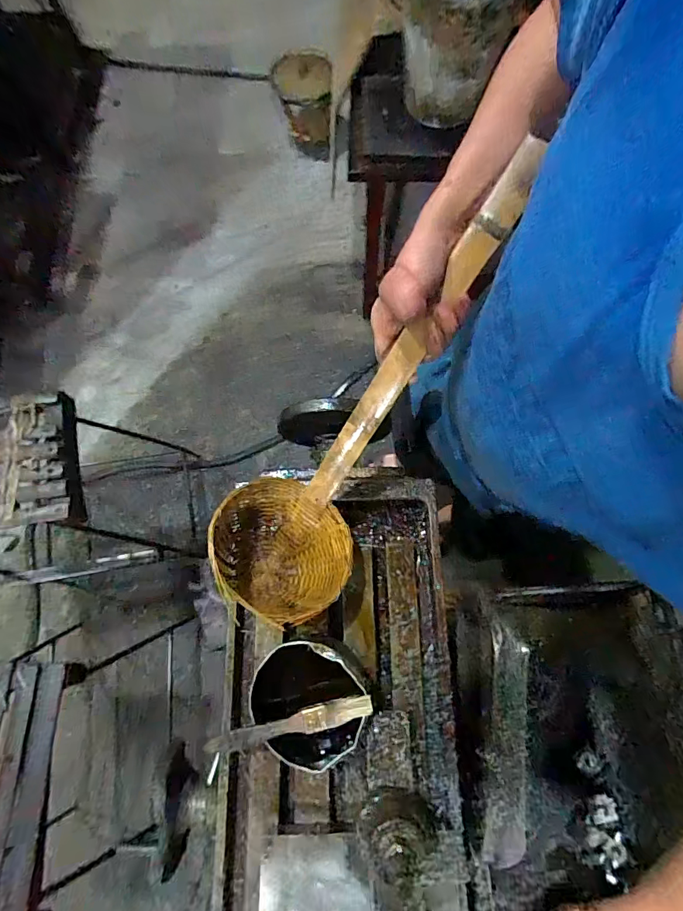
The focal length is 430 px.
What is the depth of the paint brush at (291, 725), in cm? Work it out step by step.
Edge pixels: (207, 752), (372, 703)
Real span across the view ≈ 15.6 cm
Apparent span = sqrt((372 - 207)^2 + (752 - 703)^2) = 172 px
Distance = focal length * real span / apparent span = 430 * 15.6 / 172 = 39.0 cm
